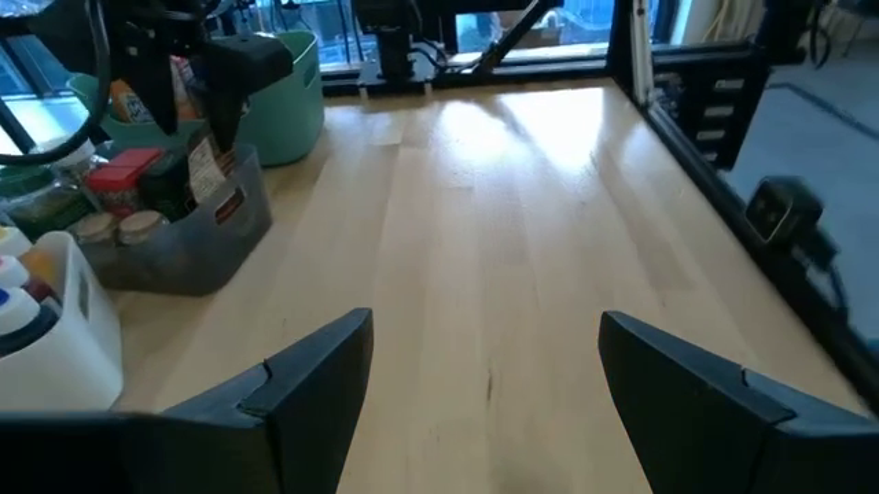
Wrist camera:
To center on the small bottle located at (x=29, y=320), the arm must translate left.
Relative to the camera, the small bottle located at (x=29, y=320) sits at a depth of 266 mm.
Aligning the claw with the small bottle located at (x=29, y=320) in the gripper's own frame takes 261 mm left and 75 mm down.
